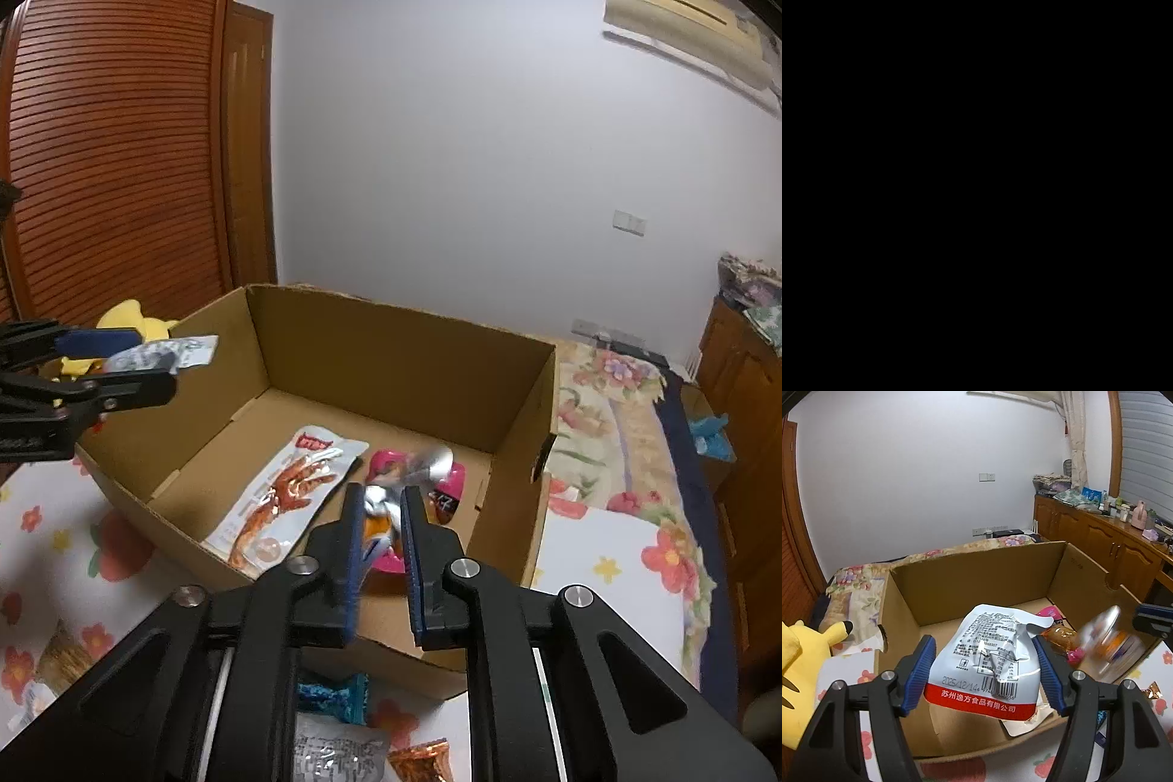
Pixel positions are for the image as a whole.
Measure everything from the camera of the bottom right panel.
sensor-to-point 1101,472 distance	1.26 meters
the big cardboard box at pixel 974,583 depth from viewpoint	0.30 meters
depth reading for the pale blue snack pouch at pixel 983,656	0.10 meters
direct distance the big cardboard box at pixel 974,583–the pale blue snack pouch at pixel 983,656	0.20 meters
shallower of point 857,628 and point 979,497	point 857,628
